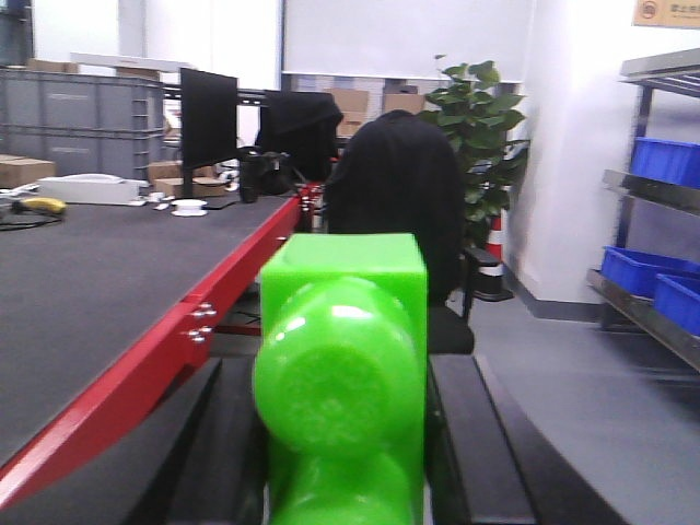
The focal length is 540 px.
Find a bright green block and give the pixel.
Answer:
(340,372)

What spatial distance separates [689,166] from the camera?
7.055ft

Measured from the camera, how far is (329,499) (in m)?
0.089

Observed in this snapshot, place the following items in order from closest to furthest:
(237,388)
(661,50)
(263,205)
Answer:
(237,388), (263,205), (661,50)

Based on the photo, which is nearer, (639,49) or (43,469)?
(43,469)

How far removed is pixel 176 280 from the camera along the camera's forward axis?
1.129m

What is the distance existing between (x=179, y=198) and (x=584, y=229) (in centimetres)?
213.8

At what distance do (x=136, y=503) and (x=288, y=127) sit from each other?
2.512m

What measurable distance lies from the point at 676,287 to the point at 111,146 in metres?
2.391

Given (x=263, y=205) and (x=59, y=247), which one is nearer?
(x=59, y=247)

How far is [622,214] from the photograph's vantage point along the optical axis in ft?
9.304

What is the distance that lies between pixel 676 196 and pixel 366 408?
2.520 meters

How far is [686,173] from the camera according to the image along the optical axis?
2158mm

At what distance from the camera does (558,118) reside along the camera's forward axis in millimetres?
2936

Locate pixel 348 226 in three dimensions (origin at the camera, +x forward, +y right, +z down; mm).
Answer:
(2111, 41, -43)

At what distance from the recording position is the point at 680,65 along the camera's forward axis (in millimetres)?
2204

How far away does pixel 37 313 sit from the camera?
93.6 cm

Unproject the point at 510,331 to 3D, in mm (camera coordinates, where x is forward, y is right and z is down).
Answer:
(2889, 921, 504)
